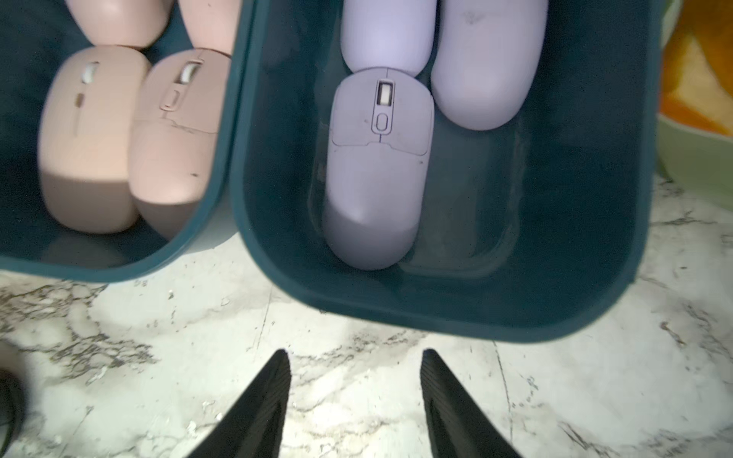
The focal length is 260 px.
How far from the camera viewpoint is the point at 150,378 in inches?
6.41

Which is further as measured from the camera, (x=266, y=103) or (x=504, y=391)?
(x=504, y=391)

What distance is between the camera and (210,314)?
16.6cm

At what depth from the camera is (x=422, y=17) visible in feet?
0.453

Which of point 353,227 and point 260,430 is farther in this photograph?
point 353,227

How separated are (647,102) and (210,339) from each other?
9.68 inches

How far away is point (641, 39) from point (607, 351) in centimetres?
15.8

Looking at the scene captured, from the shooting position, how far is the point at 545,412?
6.14 inches

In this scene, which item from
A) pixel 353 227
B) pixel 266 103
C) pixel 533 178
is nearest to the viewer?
pixel 266 103

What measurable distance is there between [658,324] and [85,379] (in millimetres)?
362

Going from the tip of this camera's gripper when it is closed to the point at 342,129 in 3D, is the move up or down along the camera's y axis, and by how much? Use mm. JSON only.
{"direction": "up", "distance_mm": 96}

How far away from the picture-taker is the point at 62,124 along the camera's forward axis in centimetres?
14.6

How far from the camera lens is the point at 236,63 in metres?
0.101

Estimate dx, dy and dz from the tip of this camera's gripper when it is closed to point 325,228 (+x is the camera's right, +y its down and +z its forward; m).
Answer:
(-0.019, -0.048, 0.048)

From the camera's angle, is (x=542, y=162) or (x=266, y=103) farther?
(x=542, y=162)

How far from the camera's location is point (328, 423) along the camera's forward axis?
158mm

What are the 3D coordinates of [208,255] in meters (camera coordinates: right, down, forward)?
(-0.098, 0.020, 0.169)

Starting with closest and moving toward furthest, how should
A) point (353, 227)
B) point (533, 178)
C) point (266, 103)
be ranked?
point (266, 103) < point (353, 227) < point (533, 178)

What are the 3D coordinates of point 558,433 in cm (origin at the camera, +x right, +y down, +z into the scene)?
(12.1, 11.8, 15.5)

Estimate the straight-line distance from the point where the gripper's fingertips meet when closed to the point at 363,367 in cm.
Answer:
7.4

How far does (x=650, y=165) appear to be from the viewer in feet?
0.328

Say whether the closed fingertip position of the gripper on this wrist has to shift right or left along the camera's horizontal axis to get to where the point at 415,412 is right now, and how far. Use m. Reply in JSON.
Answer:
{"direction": "right", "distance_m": 0.034}

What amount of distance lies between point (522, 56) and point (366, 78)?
0.084 m

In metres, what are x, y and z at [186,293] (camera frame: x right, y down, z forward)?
(-0.112, 0.042, 0.167)

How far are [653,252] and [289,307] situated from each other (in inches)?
9.20

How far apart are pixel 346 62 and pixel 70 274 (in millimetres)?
158

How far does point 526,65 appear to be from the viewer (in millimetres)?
137
